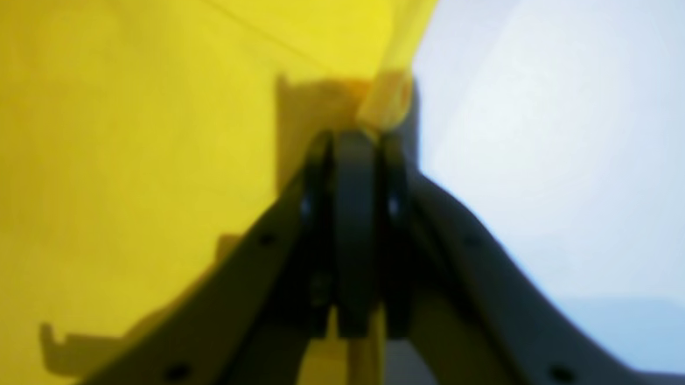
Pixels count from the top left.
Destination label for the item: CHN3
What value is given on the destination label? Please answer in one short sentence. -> The destination label gives the value CHN3.
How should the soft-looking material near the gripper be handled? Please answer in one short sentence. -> It should be grasped gently by its edge and moved slowly to avoid pulling or creasing it.
Could you work out the distance between the yellow cloth at (69, 108) and the point at (129, 105) in centimetres? Number only. -> 1.9
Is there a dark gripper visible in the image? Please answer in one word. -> Yes
So how far is the point at (555, 18) from the point at (328, 3) in centimetres? Number only. -> 6.3
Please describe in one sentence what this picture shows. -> The picture is a blurry close-up of a dark gripper at the edge of a yellow, fabric-like material, with a pale surface to the right.
Would you say the yellow cloth at (69, 108) lies more than 10 cm from where the camera is? Reply YES or NO. -> YES
How far do you reckon the point at (305, 95) is from the point at (672, 241) in centimetres? Number only. -> 11.1
